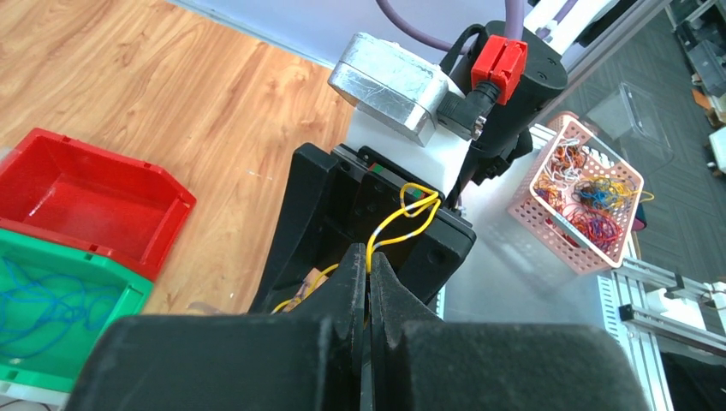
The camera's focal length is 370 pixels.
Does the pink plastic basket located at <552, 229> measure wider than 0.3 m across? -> No.
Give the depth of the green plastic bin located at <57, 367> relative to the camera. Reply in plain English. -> It's roughly 0.381 m from the lens.
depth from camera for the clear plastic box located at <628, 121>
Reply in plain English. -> About 1.104 m.
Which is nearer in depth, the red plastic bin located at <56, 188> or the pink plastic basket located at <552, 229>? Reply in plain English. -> The red plastic bin is closer.
